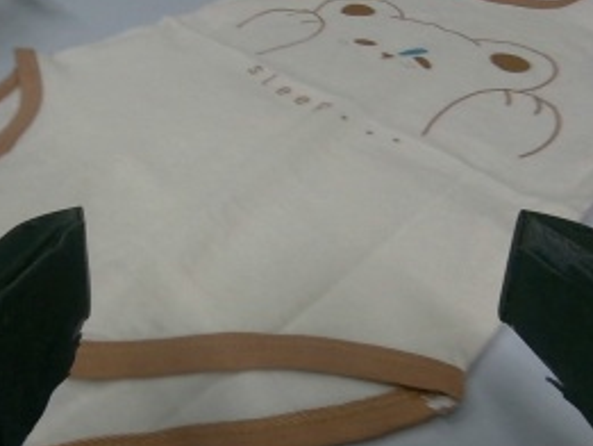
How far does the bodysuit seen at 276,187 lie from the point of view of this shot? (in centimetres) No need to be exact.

21cm

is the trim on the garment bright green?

No, the trim is brown.

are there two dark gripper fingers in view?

Yes, there's one at the left edge and one at the right.

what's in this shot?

A cream garment with brown edging and a cartoon animal print lies flat on a pale surface, with a dark gripper jaw on either side.

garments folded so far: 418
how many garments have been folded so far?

418 garments

